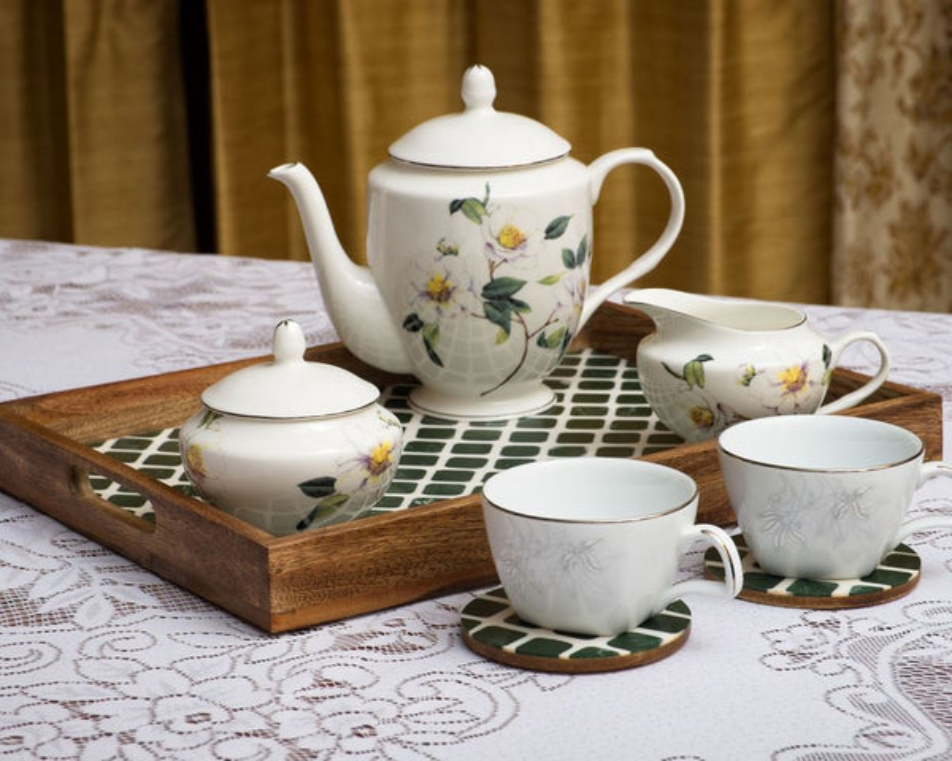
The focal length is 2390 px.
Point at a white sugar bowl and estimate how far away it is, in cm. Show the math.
Position in the image: (291, 441)
Opposite edges: (180, 439), (402, 443)
Apparent span = sqrt((402 - 180)^2 + (443 - 439)^2) = 222 px
True span: about 10.6 cm
Depth = focal length * true span / apparent span = 2390 * 10.6 / 222 = 114.1 cm
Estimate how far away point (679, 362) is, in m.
1.249
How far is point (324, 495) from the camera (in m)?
1.137
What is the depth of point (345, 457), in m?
1.134
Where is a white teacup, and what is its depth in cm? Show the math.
Position in the image: (597, 543)
Opposite edges: (486, 527), (740, 558)
Apparent span = sqrt((740 - 486)^2 + (558 - 527)^2) = 256 px
True span: about 11.1 cm
Depth = focal length * true span / apparent span = 2390 * 11.1 / 256 = 103.6 cm
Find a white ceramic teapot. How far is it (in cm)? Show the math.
Position in the image: (473, 257)
Opposite edges: (359, 355), (644, 149)
Apparent span = sqrt((644 - 359)^2 + (355 - 149)^2) = 352 px
True span: about 19.6 cm
Depth = focal length * true span / apparent span = 2390 * 19.6 / 352 = 133.1 cm
